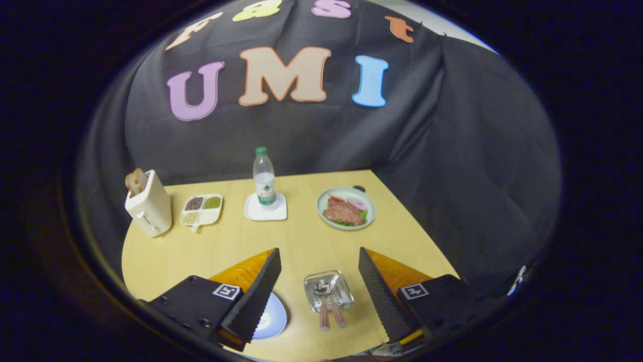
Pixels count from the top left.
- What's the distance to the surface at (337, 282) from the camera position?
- That's 25.6 cm.
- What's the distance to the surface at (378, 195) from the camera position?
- That's 66.1 cm.
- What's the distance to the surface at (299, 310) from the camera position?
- That's 25.9 cm.
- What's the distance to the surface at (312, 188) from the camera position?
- That's 66.1 cm.
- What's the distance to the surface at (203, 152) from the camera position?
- That's 57.2 cm.
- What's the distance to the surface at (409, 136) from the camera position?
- That's 74.0 cm.
